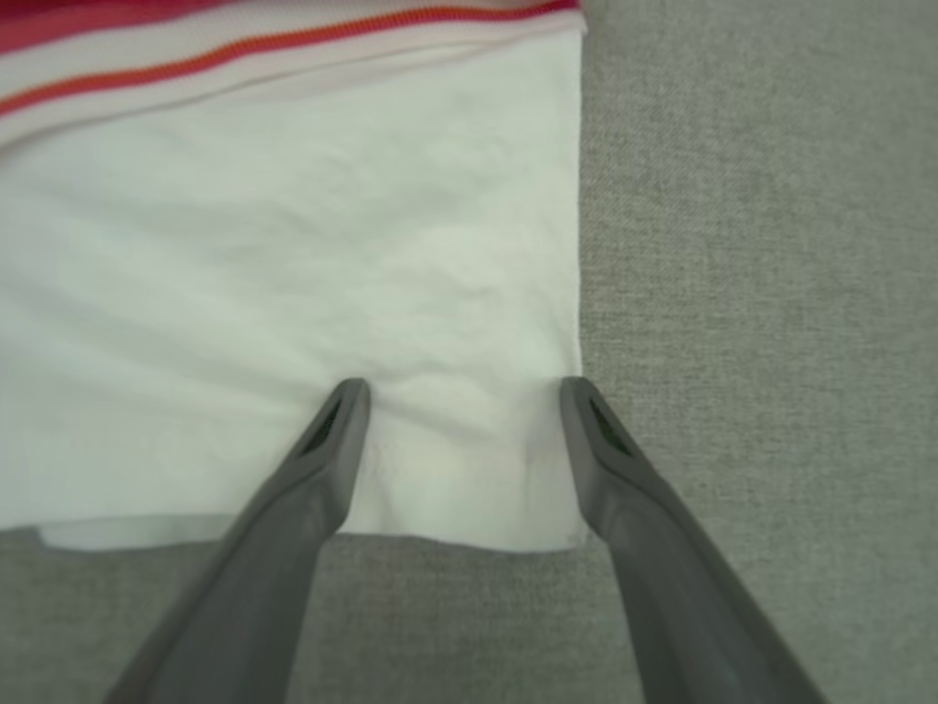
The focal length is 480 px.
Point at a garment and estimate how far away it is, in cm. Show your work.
Pixel: (113, 294)
Edges: (199, 93), (203, 538)
Span in the image = √((203 − 199)² + (538 − 93)²) = 445 px
True span ≈ 8.5 cm
Distance = focal length × true span / span in the image = 480 × 8.5 / 445 = 9.2 cm
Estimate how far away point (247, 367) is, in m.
0.09
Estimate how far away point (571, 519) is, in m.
0.10
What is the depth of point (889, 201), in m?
0.13
